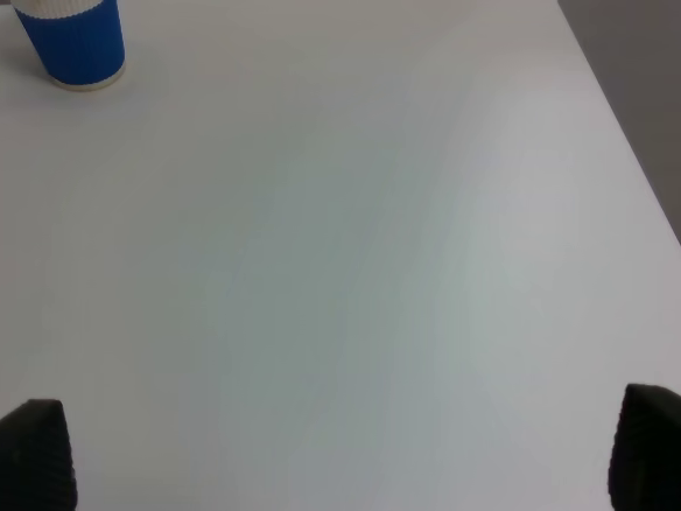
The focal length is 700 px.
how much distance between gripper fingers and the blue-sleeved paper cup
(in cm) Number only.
42.9
